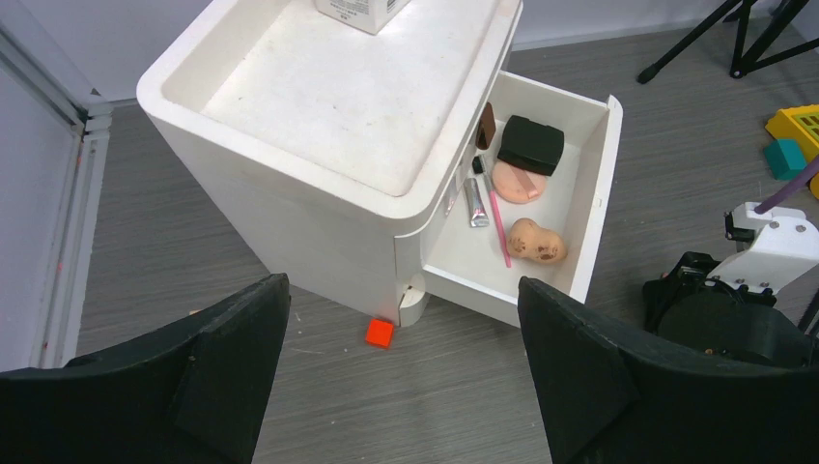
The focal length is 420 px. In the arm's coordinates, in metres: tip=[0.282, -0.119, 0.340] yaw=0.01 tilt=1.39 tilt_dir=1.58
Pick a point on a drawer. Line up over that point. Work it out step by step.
Drawer: pixel (584, 121)
Spot straight below the gripper: (399, 405)
Error right in the image ≈ 0.195 m
Error up in the image ≈ 0.267 m
Image right, in the arm's axes = (cos(yaw), sin(yaw)) = (cos(0.01), sin(0.01)) = (1.000, 0.010)
Image up, in the arm's axes = (-sin(yaw), cos(yaw)) = (-0.010, 1.000)
Move = error right · image right + error up · image up = 0.195 · (1.000, 0.010) + 0.267 · (-0.010, 1.000) = (0.192, 0.269) m
New position = tip + move = (0.282, -0.119) + (0.192, 0.269) = (0.474, 0.150) m
Distance to move = √(0.192² + 0.269²) = 0.330 m
Already lined up (within 0.02 m)? 0.330 ≥ 0.02, so no
